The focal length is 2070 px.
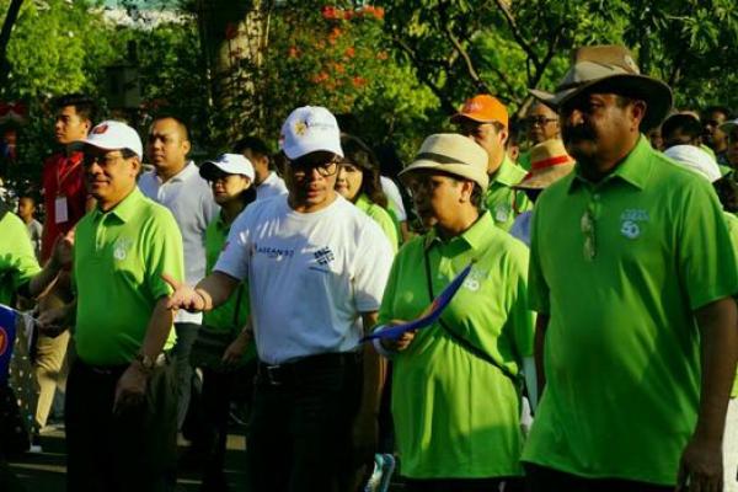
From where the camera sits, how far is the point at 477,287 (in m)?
7.89

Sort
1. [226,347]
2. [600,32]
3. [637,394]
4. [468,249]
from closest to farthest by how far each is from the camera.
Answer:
[637,394]
[468,249]
[226,347]
[600,32]

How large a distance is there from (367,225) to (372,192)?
3.29 meters

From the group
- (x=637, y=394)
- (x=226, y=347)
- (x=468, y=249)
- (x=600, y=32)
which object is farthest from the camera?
(x=600, y=32)

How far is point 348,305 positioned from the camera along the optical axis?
8.77m

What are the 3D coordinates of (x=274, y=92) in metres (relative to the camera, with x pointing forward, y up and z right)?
(19.64, 1.45, -0.89)

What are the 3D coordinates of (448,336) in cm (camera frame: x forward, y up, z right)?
(784, -34, 30)

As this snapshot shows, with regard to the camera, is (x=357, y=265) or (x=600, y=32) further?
(x=600, y=32)

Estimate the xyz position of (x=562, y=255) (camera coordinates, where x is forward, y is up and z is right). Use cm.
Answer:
(638, -3, 60)

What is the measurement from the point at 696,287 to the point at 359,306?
291cm

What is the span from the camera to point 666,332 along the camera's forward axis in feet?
20.2

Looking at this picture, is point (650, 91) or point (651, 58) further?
point (651, 58)

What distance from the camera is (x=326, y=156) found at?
342 inches

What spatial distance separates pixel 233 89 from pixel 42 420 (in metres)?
5.62

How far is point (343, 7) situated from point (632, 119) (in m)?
14.8

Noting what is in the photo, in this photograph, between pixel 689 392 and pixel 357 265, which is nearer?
pixel 689 392

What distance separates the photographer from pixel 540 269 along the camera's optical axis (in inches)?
262

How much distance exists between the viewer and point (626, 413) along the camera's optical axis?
20.4 feet

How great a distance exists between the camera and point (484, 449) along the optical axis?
7.79 metres

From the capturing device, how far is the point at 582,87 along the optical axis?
626 centimetres

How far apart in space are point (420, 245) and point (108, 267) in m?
1.92

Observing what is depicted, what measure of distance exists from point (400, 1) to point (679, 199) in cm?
1379

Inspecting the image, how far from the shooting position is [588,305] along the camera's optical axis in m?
6.24
